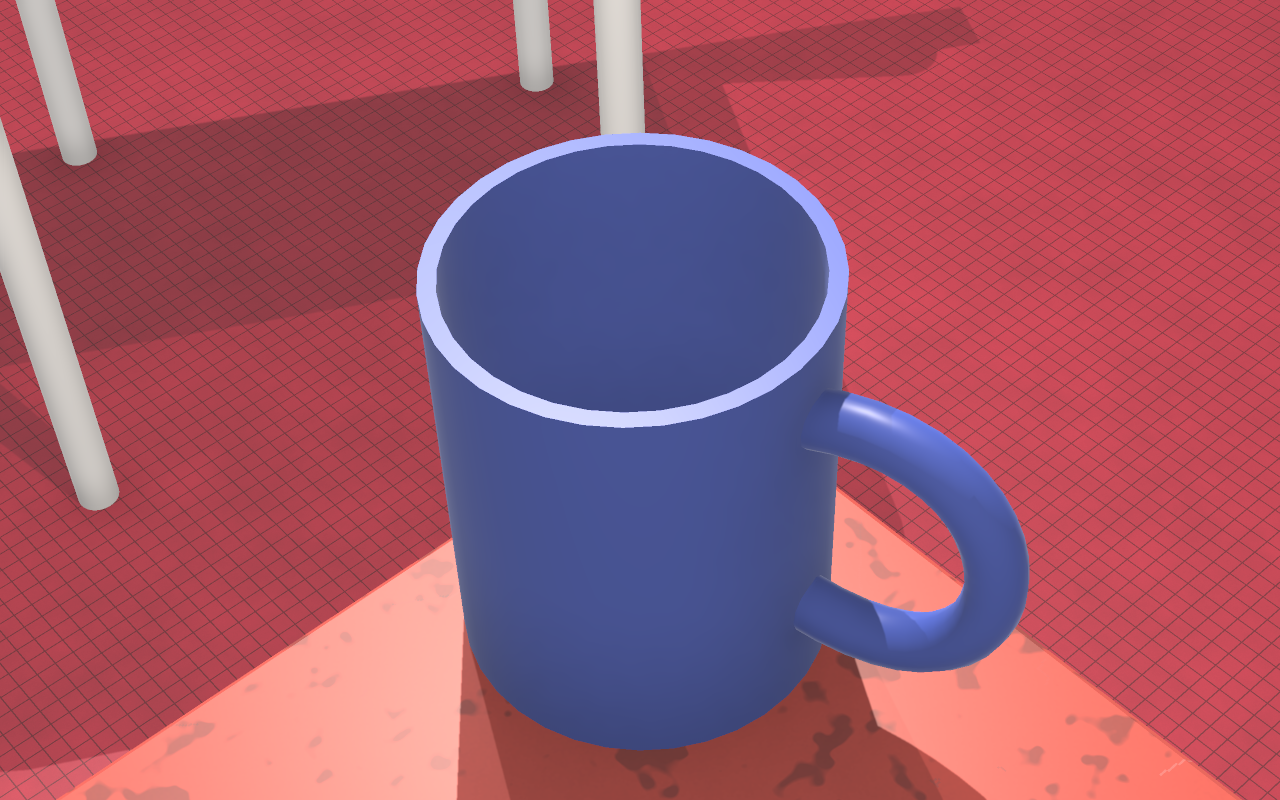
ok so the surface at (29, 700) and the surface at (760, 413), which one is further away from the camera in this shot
Looks like the surface at (29, 700).

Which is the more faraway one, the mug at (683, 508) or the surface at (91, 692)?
The surface at (91, 692) sits farther back.

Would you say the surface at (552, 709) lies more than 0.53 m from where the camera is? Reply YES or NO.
NO.

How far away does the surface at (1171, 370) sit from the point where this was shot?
It's about 1.486 m away.

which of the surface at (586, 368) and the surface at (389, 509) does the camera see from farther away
The surface at (389, 509) is deeper.

